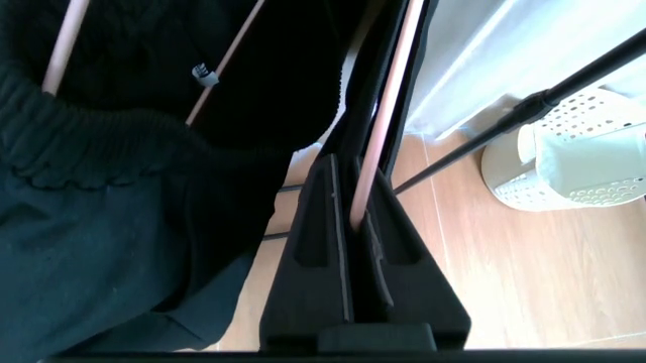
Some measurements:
| estimated depth of the spot at (521, 228) | 1.234 m |
| camera depth of the spot at (467, 209) | 1.247 m |
| distance camera to the spot at (262, 277) | 1.142 m |
| farthest of the spot at (601, 113) and the spot at (455, 133) | the spot at (455, 133) |
| depth at the spot at (446, 124) | 1.157 m |
